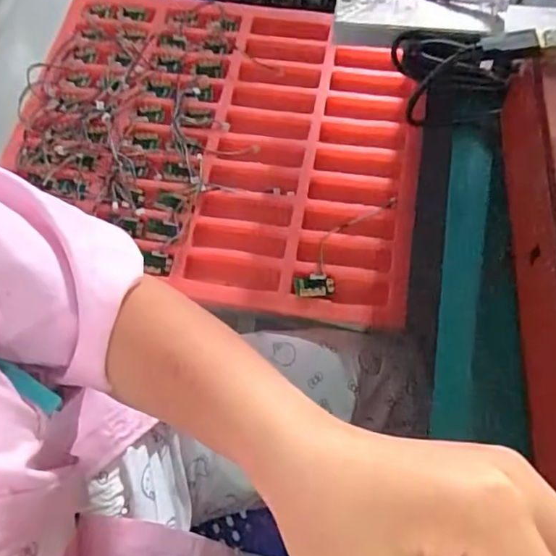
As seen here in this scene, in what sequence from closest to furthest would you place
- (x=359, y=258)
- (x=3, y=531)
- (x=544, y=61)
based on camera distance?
(x=3, y=531) → (x=544, y=61) → (x=359, y=258)

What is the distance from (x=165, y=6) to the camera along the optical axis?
0.768 m

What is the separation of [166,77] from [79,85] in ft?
0.355

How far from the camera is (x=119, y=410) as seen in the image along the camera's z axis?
429 millimetres

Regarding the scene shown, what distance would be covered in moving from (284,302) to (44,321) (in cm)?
33.6

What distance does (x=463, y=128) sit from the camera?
0.411 meters

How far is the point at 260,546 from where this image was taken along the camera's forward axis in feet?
1.824

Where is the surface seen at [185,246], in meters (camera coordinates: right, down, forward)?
(-0.102, -0.034, 0.623)

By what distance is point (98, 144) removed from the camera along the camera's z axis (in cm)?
66.7

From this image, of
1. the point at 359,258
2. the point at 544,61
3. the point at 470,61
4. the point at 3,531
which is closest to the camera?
the point at 3,531

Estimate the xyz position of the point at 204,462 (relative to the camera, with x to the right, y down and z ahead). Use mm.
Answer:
(-65, 164, 489)

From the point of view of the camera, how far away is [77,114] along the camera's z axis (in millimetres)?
696

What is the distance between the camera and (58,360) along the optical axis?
0.993 feet

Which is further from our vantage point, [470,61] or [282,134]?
[282,134]

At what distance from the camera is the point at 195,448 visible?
1.598ft

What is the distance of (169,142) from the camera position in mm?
674

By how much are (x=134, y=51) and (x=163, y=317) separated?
0.550 meters

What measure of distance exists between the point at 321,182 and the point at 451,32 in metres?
0.271

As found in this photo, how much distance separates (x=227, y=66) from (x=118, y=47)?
0.147 m

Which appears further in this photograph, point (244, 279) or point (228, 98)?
point (228, 98)

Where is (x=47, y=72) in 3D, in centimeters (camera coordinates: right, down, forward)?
(-28.3, -25.2, 70.7)

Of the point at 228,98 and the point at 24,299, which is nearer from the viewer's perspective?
the point at 24,299

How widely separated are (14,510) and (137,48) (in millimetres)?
623
